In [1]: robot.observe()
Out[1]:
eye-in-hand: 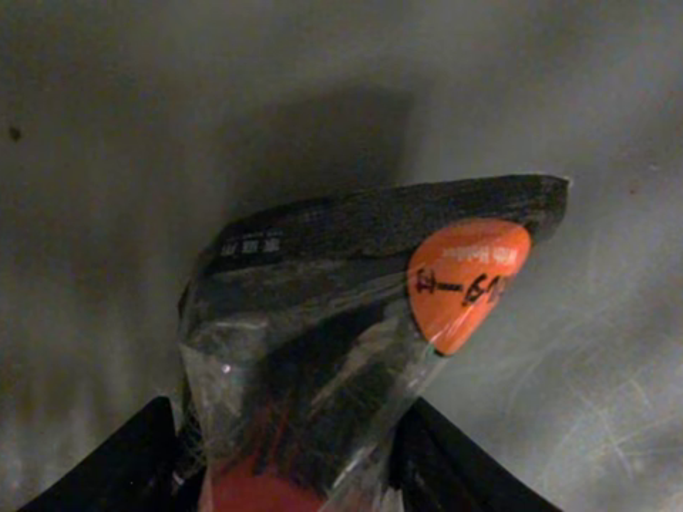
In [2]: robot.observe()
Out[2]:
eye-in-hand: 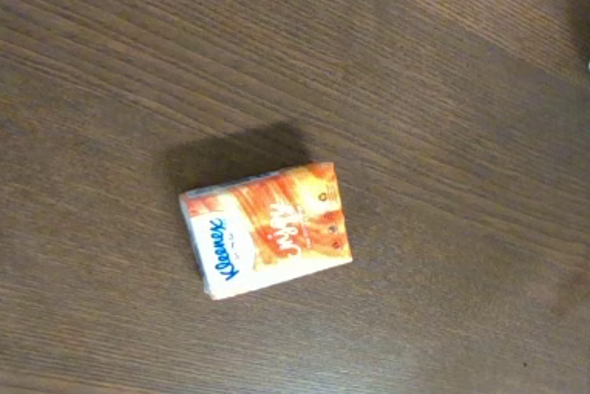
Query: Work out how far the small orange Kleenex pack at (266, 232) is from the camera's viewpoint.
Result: 9.5 in
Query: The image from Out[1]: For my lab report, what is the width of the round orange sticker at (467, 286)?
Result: 0.7 in
